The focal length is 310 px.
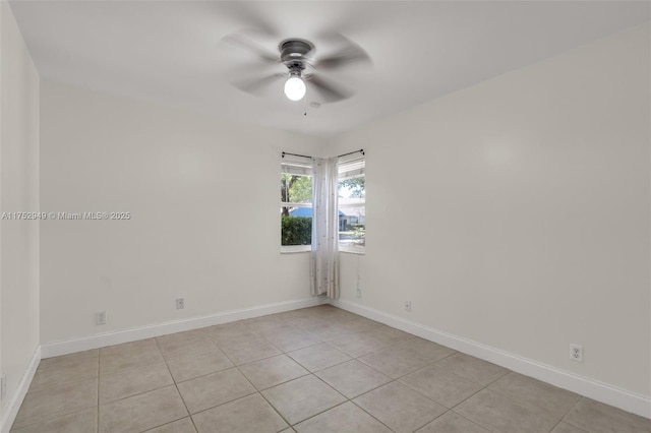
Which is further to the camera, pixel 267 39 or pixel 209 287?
pixel 209 287

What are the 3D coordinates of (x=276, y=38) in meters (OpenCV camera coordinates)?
(-0.33, -1.21, 2.12)

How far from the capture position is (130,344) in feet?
10.5

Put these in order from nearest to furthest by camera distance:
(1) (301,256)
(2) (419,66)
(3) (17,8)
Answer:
(3) (17,8)
(2) (419,66)
(1) (301,256)

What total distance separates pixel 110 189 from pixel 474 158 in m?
3.61

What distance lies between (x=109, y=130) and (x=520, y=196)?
3.92 metres

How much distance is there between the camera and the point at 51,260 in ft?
9.55

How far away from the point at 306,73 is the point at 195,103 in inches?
61.9

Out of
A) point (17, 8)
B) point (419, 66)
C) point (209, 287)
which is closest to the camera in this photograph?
point (17, 8)

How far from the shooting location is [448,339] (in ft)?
10.3

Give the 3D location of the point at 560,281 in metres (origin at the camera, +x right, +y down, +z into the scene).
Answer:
(1.81, 0.50, 2.41)

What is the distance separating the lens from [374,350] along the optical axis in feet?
10.2

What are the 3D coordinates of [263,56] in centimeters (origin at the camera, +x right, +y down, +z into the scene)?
(-45, -117, 229)

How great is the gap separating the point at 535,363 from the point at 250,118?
12.5 ft

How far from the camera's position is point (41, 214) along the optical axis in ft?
9.41

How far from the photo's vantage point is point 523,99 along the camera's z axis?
8.58 ft

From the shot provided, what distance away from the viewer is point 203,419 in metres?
2.01

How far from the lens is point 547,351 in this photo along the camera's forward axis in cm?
246

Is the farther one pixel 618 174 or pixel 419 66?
pixel 419 66

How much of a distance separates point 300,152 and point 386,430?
357 cm

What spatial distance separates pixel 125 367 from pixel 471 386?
285 centimetres

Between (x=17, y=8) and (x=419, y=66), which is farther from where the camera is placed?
(x=419, y=66)

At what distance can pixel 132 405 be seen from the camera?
7.08 feet
